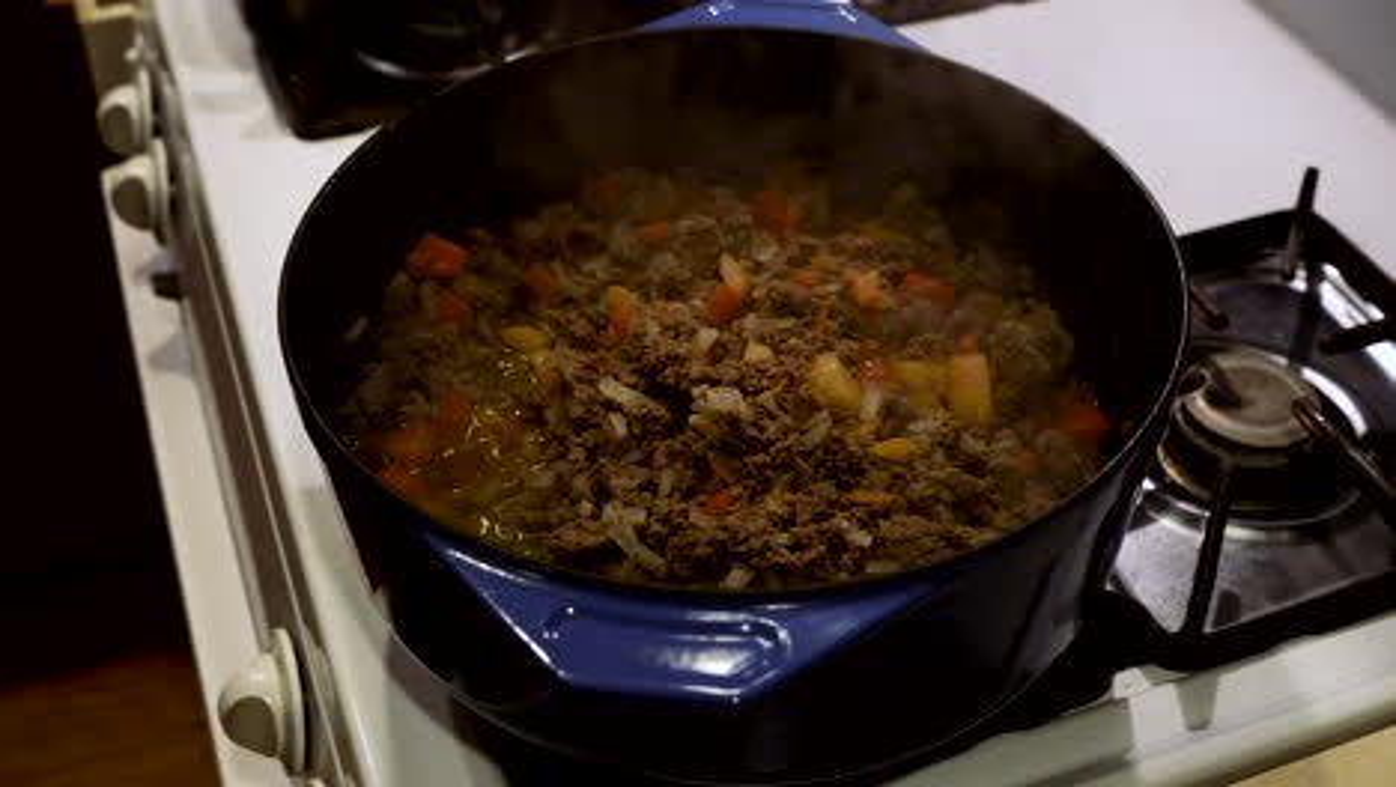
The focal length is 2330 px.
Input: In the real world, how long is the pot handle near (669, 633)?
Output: 5 inches
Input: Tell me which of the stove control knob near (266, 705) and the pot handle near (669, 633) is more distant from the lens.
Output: the stove control knob
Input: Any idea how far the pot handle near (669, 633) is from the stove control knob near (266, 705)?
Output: 10 inches
